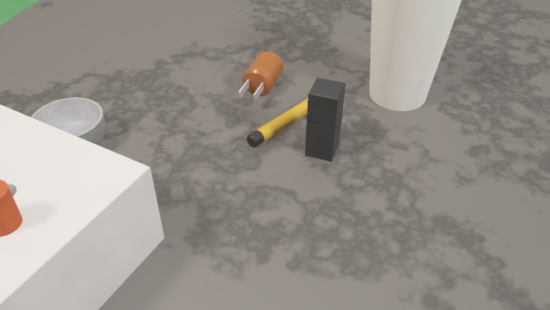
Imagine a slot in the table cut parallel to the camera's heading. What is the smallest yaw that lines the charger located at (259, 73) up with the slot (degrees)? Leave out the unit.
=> 20
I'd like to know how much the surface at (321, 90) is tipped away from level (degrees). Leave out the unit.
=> 1
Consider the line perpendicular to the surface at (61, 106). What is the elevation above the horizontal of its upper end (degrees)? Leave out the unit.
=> 4
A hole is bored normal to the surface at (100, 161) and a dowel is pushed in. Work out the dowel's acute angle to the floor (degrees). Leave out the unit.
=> 90
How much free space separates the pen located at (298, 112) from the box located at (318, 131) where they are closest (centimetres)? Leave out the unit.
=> 2
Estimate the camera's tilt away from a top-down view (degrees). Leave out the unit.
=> 49
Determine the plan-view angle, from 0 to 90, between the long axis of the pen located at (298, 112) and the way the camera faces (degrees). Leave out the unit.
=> 44
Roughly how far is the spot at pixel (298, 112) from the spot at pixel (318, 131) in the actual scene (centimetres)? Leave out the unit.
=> 5
